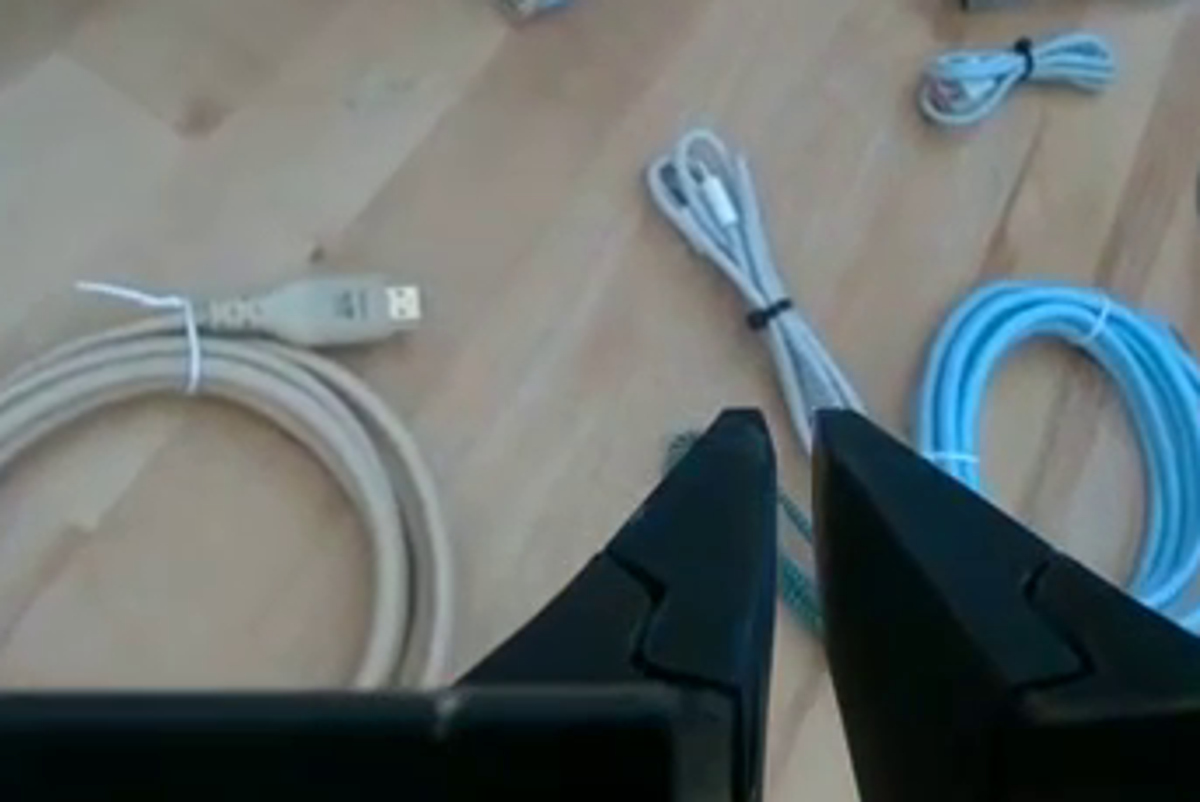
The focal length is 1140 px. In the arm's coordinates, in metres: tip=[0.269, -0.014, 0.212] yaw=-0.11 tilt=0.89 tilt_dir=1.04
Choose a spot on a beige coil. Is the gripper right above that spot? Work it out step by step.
Beige coil: pixel (131, 502)
Going straight down, the gripper lands at: (331, 652)
Error right in the image ≈ -0.054 m
Error up in the image ≈ 0.033 m
Image right, in the arm's axes = (cos(yaw), sin(yaw)) = (cos(-0.11), sin(-0.11)) = (0.994, -0.110)
Image up, in the arm's axes = (-sin(yaw), cos(yaw)) = (0.110, 0.994)
Move = error right × image right + error up × image up = -0.054 × (0.994, -0.110) + 0.033 × (0.110, 0.994) = (-0.050, 0.039) m
Target = tip + move = (0.269, -0.014) + (-0.050, 0.039) = (0.219, 0.025) m
Distance to move = √((-0.050)² + 0.039²) = 0.063 m
Lined up (within 0.02 m)? 0.063 ≥ 0.02, so no
